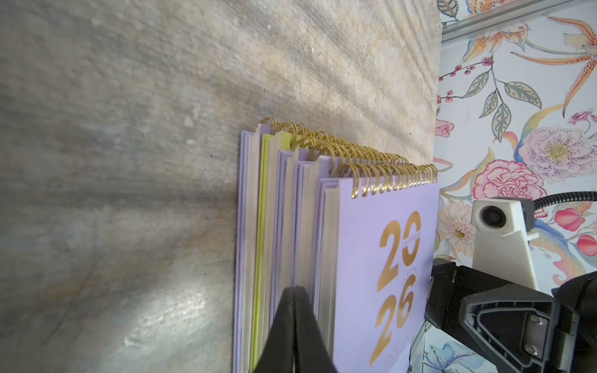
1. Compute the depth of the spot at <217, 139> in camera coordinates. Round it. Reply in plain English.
Depth: 0.11 m.
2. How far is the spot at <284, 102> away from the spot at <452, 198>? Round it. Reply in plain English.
Roughly 0.63 m.
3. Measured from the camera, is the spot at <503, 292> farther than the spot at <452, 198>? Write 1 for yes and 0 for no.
0
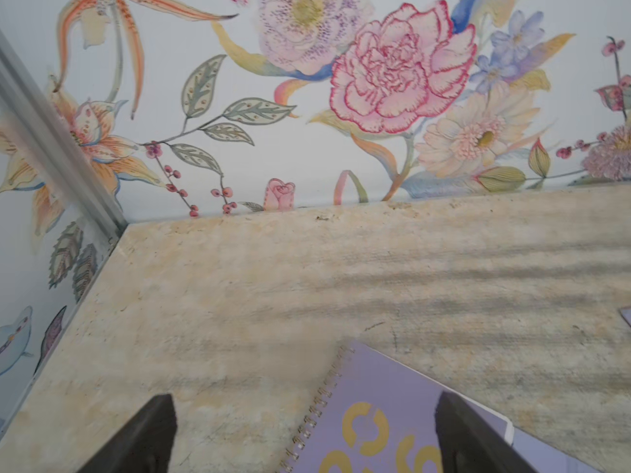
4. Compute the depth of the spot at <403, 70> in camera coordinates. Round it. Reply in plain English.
Depth: 0.36 m.
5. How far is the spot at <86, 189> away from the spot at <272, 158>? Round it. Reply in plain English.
Roughly 0.27 m.
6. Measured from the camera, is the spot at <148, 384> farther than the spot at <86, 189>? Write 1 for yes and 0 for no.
0
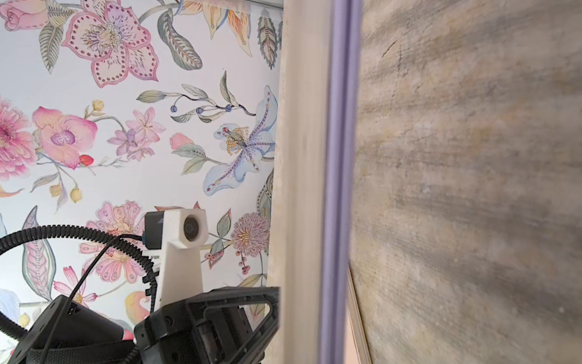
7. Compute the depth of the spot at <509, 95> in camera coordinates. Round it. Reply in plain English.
Depth: 0.20 m.
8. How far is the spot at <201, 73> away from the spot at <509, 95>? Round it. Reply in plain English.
Roughly 0.57 m.
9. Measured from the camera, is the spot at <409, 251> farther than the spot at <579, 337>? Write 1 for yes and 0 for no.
1
